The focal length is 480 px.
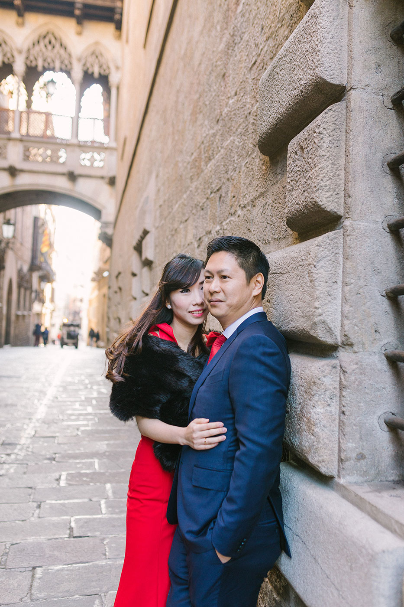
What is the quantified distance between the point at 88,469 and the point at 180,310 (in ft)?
8.83

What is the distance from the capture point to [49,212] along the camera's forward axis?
145ft

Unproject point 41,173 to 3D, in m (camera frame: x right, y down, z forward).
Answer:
(-5.83, -4.72, 17.47)

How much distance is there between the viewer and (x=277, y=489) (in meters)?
1.58

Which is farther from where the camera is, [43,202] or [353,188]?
[43,202]

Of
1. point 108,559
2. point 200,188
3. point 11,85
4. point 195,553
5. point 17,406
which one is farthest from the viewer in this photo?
point 11,85

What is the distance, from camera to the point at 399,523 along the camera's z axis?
108 cm

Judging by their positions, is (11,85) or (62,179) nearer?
(62,179)

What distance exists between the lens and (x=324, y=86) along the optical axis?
56.8 inches

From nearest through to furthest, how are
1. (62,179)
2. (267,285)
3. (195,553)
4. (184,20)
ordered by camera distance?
(195,553), (267,285), (184,20), (62,179)

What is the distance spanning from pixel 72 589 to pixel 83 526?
0.70 m

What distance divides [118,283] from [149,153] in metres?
7.15

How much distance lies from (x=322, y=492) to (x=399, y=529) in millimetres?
339

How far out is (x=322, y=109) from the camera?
154 cm

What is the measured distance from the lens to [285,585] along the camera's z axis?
171 centimetres

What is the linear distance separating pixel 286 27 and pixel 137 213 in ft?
21.0

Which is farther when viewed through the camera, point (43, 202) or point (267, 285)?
point (43, 202)

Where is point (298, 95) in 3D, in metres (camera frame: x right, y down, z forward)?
(0.32, -0.69, 1.59)

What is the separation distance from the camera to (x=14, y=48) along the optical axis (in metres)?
17.7

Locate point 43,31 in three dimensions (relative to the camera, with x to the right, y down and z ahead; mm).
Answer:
(-5908, -10129, 17891)

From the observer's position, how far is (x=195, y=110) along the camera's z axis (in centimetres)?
391

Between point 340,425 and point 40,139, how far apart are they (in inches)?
729

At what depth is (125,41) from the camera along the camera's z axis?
14.7 metres
